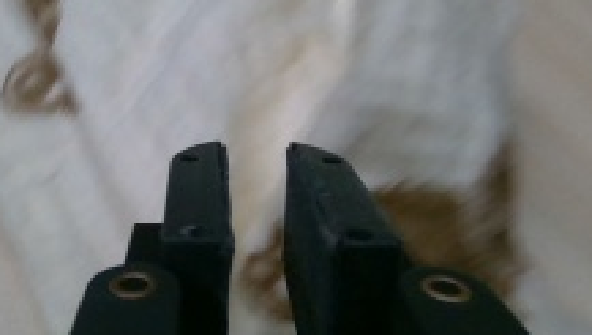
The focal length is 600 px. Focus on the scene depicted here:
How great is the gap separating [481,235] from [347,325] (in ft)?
0.21

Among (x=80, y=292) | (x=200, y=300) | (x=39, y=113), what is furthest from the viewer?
(x=39, y=113)

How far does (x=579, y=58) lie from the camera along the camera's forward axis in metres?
0.17

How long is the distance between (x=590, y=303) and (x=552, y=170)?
0.03m

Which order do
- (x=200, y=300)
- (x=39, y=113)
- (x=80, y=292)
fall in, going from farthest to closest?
1. (x=39, y=113)
2. (x=80, y=292)
3. (x=200, y=300)

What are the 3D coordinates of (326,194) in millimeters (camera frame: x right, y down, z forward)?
(4, 4, 85)

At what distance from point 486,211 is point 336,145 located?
34 mm

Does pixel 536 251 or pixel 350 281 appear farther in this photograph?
pixel 536 251

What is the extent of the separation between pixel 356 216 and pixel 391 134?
5.3cm

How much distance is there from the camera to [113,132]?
0.510ft

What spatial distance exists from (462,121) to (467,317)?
7.3 cm

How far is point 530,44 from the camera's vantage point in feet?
0.57

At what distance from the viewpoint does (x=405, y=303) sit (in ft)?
0.23

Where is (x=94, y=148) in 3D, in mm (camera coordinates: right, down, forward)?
(-55, -5, 154)

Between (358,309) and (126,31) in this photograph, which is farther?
(126,31)

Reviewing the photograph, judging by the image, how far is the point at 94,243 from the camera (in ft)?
0.46

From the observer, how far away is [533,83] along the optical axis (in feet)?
0.55

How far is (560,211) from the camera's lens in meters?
0.15

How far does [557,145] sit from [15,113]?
14.4 cm

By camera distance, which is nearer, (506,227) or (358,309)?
(358,309)

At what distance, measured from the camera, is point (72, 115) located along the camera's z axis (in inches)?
6.26

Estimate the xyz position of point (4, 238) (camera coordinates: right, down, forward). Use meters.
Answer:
(-0.074, 0.018, 0.142)

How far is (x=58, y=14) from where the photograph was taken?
6.91 inches
